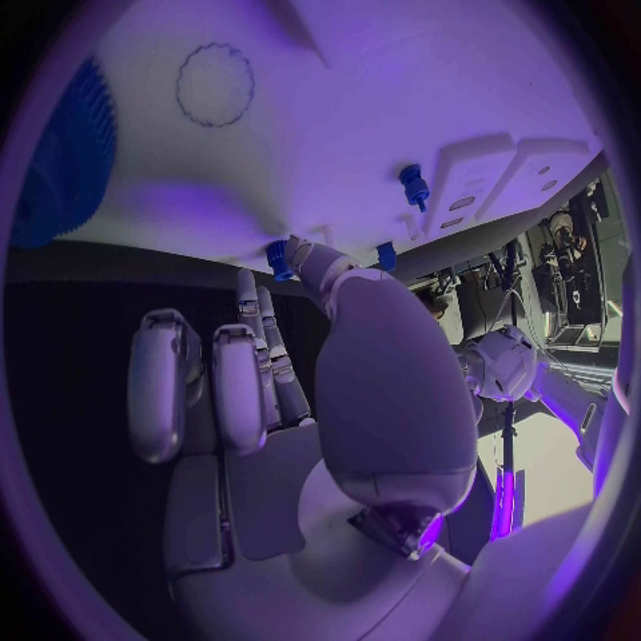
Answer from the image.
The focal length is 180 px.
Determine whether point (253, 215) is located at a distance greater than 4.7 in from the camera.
No.
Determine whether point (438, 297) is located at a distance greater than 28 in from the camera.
Yes.
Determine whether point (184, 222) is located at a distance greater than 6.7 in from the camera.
No.
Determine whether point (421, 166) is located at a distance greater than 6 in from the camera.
No.
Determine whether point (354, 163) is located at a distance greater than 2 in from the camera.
Yes.
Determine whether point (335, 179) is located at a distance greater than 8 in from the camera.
No.
